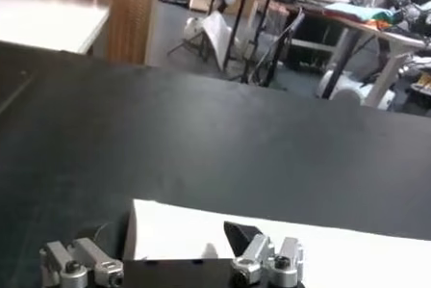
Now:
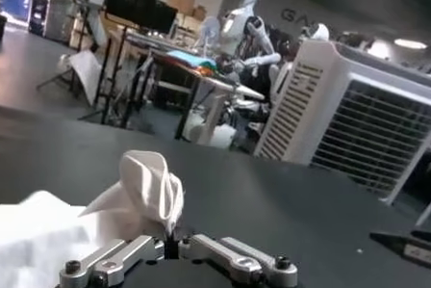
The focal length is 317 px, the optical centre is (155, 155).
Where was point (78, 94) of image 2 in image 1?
[207, 59]
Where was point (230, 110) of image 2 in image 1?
[402, 70]
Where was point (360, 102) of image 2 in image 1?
out of view
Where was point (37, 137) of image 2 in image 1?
[297, 117]
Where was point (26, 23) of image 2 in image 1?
out of view
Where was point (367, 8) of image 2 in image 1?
out of view
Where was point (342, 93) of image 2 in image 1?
out of view
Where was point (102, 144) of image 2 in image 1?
[358, 124]
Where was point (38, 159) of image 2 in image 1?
[318, 142]
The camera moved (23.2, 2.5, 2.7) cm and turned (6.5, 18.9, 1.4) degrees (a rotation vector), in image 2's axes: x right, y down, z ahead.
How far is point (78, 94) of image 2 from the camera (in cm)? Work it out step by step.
Match in image 1: (207, 59)
Lens distortion: small
Without the rotation = (207, 59) rotated by (-6.5, -18.9, -1.4) degrees = (100, 97)
Shift in x = 100 - 78 = 22 px
Pixels from centre = 100 - 155 = -55 px
Depth = (focal length * move right - pixels from centre * move ahead) / shift = (317 * 23.2 - (-55) * 2.7) / 22 = (7354.4 - (-148.5)) / 22 = 7502.9 / 22 = 341.0 cm
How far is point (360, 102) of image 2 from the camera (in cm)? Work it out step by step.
Match in image 1: out of view, so can't triangulate
Depth ~ 126.8 cm
